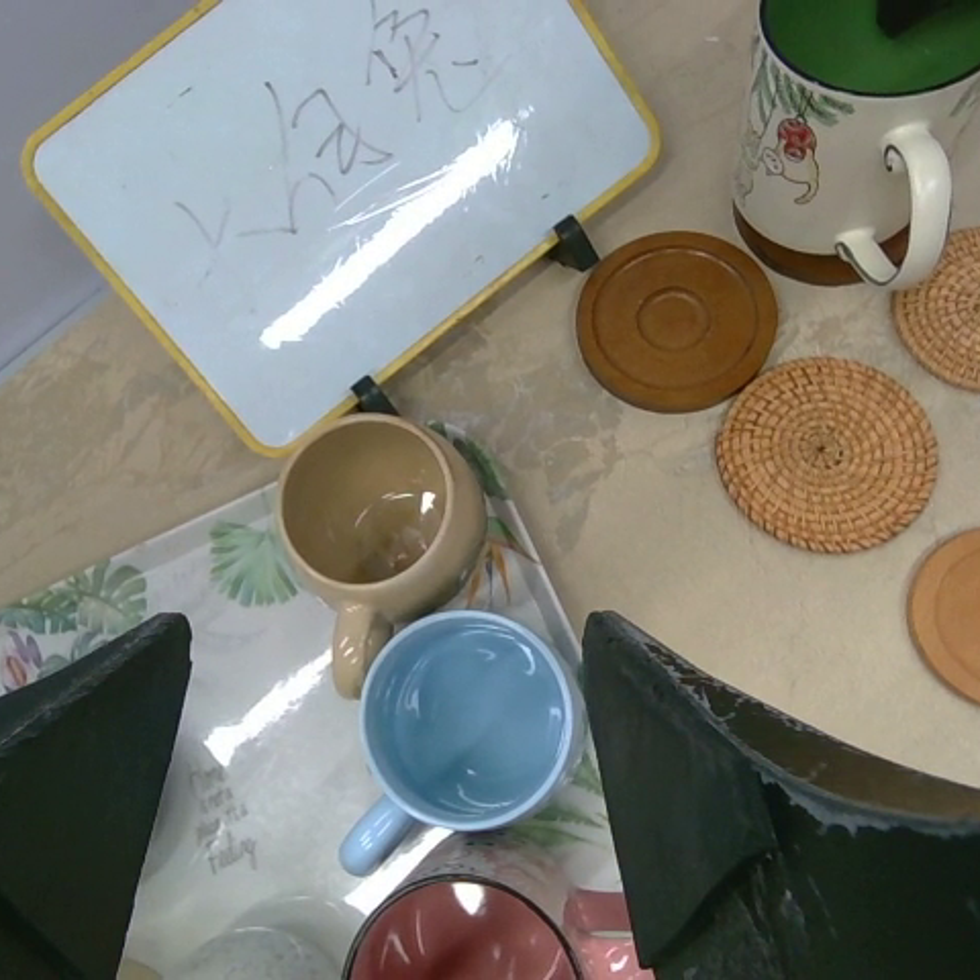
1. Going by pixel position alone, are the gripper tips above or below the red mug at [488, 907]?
above
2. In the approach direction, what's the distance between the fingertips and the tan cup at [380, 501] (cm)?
21.5cm
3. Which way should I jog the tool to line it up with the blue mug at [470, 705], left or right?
right
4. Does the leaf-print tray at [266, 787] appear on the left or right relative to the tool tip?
left
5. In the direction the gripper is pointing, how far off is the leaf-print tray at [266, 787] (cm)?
9.0cm
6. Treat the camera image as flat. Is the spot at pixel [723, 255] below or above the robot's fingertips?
above
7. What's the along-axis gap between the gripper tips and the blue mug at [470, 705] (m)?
0.114m
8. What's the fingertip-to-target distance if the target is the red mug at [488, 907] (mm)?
181mm
